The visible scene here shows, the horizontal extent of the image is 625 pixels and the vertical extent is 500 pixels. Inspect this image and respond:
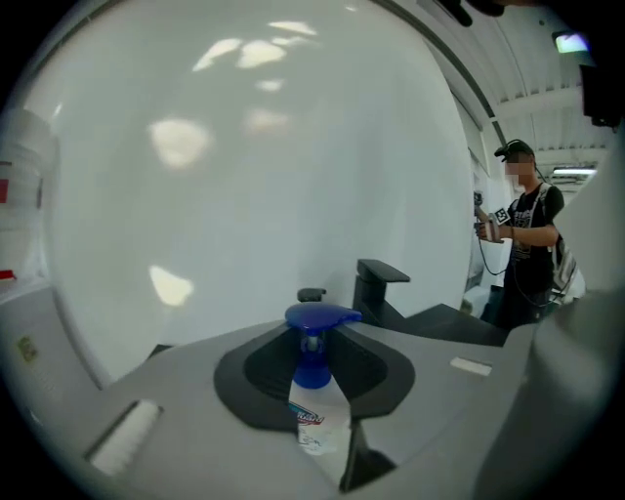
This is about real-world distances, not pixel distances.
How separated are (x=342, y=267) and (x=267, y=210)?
17.0cm

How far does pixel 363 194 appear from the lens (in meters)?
0.28

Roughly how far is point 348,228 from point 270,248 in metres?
0.14

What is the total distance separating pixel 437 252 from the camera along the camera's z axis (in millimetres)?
379

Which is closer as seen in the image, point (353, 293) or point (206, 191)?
point (206, 191)

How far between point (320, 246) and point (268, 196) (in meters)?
0.12

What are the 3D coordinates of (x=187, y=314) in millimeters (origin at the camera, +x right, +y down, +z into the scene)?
(-223, 117, 201)

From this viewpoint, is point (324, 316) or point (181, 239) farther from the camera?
point (181, 239)

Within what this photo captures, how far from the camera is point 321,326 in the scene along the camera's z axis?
0.10 metres

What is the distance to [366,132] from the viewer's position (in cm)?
26.0

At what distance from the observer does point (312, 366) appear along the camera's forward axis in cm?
10.0

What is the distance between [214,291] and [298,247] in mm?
161

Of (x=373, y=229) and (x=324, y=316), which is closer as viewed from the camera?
(x=324, y=316)

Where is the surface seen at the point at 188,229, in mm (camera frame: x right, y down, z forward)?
(-195, -30, 190)

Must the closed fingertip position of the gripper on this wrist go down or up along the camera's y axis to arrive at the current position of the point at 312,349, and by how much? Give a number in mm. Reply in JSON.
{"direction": "down", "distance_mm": 23}

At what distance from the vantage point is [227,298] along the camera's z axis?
0.22 m

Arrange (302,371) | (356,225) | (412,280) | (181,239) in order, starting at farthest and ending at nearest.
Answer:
(412,280) > (356,225) > (181,239) > (302,371)

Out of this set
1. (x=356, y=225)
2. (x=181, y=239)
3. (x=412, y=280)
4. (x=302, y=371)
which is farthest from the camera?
(x=412, y=280)

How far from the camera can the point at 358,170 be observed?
0.870 ft

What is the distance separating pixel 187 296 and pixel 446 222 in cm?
70.0

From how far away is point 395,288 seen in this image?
33.2 cm

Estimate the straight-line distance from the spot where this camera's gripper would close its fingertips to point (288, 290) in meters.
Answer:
0.15

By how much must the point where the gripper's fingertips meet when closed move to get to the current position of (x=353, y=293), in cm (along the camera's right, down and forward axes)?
(7.4, 3.8, 18.3)

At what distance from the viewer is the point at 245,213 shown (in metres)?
0.21

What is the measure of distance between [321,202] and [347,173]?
0.08m

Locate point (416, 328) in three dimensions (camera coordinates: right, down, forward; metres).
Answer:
(0.263, 0.203, 0.305)

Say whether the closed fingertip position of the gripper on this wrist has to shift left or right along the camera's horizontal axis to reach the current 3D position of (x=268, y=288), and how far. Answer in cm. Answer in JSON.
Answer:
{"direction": "left", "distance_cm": 8.5}
